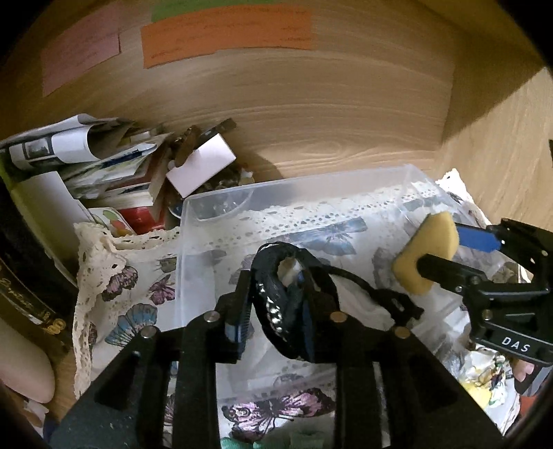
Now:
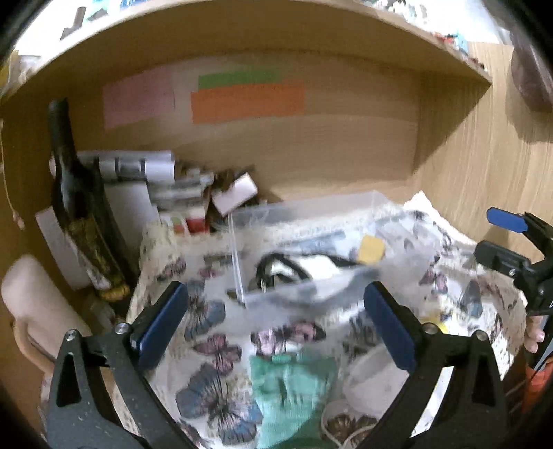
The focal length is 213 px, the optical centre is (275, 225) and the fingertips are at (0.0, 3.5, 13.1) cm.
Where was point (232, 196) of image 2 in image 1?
[196, 168]
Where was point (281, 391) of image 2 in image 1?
out of view
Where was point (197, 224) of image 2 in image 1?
[143, 216]
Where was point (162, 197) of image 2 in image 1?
[87, 183]
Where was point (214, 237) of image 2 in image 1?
[170, 233]
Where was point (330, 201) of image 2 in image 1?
[348, 175]
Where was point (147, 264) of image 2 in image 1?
[86, 279]
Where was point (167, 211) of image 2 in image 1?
[97, 202]
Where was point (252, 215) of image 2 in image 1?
[227, 198]
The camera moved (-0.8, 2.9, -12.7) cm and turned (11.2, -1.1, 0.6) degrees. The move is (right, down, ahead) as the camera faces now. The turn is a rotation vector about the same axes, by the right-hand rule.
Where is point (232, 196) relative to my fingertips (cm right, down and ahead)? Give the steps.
Same point in image 1: (196, 168)
Lens distortion: too large to triangulate
Depth ~ 33.8 cm
Right of the camera ~ -7.0 cm
Down from the camera ~ -4.7 cm
From the fingertips = (right, down, depth) - fingertips = (-7.0, -4.7, 33.8) - (0.0, 3.5, 13.1) = (-7.0, -8.2, 20.7) cm
Would closing now pinch that exact spot? no
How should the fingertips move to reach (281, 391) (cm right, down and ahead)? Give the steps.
Same point in image 1: out of view, so can't triangulate
Depth ~ 13.5 cm
Right of the camera ~ 0.5 cm
Down from the camera ~ 13.7 cm
From the fingertips = (right, down, depth) - fingertips = (0.5, 13.7, 13.5) - (0.0, 3.5, 13.1) = (0.5, 10.2, 0.4) cm
Would closing now pinch that exact spot? no
